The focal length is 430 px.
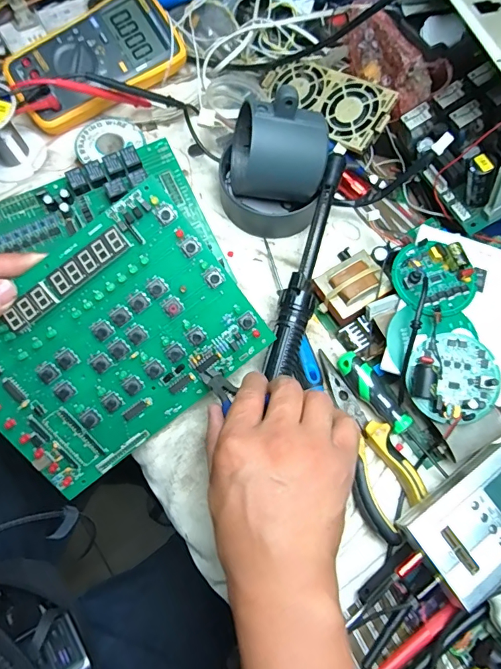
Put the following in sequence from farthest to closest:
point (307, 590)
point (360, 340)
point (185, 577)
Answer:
point (185, 577) > point (360, 340) > point (307, 590)

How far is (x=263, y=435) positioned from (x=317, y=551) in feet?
0.229

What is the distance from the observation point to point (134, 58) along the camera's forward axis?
1.506ft

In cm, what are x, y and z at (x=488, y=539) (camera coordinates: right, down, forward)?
(17.1, 14.7, 31.2)

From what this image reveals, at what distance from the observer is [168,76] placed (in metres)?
0.480

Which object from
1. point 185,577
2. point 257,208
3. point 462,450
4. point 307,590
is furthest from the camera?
point 185,577

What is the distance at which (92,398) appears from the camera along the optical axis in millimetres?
348

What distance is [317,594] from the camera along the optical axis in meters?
0.235

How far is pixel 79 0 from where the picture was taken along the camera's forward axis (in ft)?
1.715

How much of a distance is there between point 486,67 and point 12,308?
0.452 meters

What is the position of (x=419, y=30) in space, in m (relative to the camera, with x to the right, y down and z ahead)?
(0.154, -0.276, 0.396)

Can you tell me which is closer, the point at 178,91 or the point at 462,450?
the point at 462,450

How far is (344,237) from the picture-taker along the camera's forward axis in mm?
443

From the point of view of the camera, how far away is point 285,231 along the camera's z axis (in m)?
0.439

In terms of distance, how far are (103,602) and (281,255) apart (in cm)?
41.6

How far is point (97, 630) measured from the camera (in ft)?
1.436

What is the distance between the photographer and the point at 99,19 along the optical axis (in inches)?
17.66

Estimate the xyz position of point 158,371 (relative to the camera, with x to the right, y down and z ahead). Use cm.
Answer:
(-7.5, 3.0, 35.1)

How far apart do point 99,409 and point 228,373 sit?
0.108m

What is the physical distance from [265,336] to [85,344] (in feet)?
0.469

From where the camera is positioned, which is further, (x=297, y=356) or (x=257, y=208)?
(x=257, y=208)

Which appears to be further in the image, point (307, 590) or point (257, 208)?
point (257, 208)

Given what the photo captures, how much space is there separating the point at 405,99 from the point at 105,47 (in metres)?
0.309
